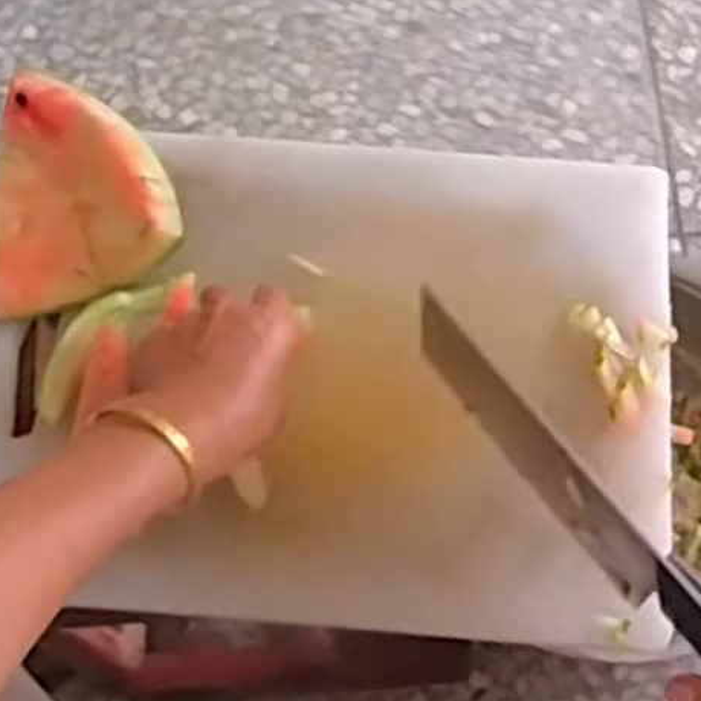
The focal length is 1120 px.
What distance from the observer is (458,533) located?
1.912 feet

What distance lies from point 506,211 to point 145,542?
0.285 m

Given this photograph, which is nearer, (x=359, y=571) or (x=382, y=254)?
(x=359, y=571)

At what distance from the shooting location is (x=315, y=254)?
67.0cm

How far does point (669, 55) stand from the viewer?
1234 millimetres

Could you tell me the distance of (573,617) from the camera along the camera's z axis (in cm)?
56.1

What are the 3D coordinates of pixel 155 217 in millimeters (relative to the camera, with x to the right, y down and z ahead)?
(-108, -74, 633)

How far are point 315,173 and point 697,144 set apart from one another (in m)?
0.637

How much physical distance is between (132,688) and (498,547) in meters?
0.476

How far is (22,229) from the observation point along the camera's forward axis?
670mm

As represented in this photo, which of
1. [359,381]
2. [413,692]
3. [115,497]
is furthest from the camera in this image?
[413,692]

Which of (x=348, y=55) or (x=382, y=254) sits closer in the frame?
(x=382, y=254)

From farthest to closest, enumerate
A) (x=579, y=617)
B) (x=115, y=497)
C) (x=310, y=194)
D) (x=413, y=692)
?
1. (x=413, y=692)
2. (x=310, y=194)
3. (x=579, y=617)
4. (x=115, y=497)

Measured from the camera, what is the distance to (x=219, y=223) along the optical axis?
67.7cm

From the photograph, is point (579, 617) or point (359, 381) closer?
point (579, 617)

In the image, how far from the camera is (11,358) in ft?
2.168

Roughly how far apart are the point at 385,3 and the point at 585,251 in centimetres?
71.1

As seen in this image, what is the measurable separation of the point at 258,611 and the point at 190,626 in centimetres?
41.1

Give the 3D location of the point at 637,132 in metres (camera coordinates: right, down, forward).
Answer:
(0.306, -0.232, 1.181)

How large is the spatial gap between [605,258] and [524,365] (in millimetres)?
82

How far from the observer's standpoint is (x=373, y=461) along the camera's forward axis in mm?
600

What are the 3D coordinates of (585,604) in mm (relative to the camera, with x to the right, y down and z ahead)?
(119, 129, 561)

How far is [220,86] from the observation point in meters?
1.247
